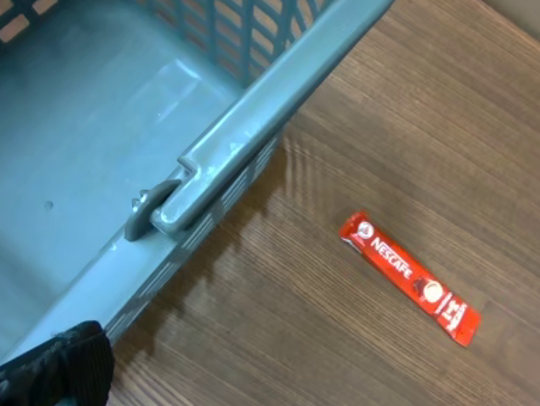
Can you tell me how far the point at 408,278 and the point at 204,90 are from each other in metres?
0.258

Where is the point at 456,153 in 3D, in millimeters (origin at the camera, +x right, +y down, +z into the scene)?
(192, -50, 445)

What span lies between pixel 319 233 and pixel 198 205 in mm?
303

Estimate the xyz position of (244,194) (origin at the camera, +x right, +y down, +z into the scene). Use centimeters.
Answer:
(-2.2, -0.8, 43.5)

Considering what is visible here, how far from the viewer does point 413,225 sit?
42.8cm

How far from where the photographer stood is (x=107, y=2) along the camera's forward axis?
0.439 meters

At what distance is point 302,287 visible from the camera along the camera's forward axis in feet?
1.366

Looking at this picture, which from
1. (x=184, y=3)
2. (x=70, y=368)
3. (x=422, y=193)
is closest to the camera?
(x=70, y=368)

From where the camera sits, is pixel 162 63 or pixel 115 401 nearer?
pixel 115 401

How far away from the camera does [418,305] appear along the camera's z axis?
410 millimetres

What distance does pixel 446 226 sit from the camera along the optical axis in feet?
1.404

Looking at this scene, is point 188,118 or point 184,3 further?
point 188,118

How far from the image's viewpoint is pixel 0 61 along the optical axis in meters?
0.430

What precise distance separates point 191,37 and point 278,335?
0.912 ft

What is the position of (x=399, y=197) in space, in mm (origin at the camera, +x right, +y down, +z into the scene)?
(127, -5, 434)

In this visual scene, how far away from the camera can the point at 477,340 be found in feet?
1.325

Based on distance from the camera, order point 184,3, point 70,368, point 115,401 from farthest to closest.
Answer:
1. point 115,401
2. point 184,3
3. point 70,368

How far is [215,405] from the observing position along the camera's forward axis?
0.396 meters

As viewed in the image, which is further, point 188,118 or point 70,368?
point 188,118

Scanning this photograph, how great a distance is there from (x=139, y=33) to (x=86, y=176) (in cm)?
14.3

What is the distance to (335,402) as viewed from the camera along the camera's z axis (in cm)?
39.5

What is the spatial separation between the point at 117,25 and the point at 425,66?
309 millimetres

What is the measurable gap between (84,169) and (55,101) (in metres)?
0.068
